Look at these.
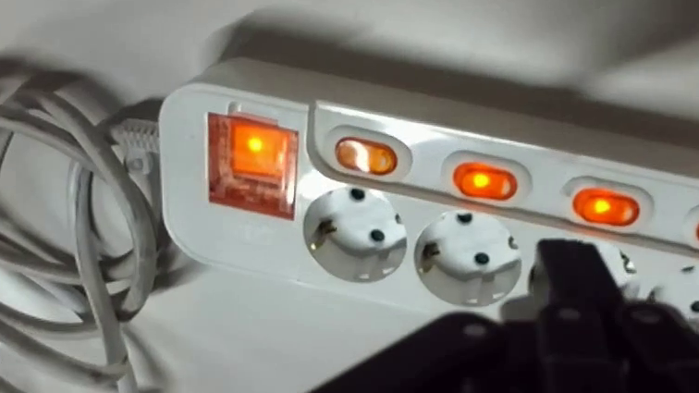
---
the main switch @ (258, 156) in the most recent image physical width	3.3 centimetres
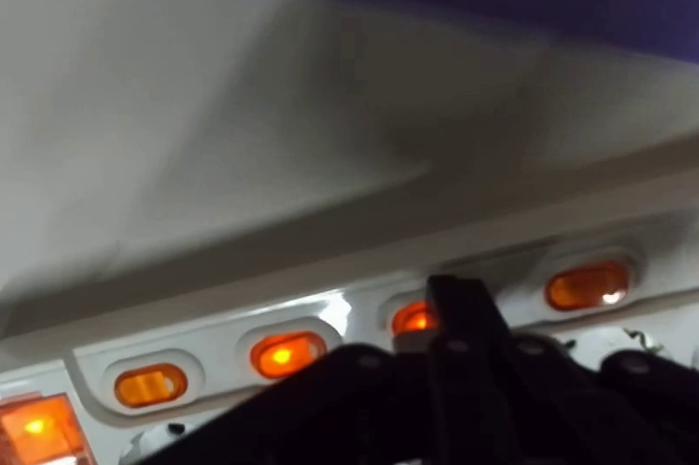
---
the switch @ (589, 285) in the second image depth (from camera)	16.9 centimetres
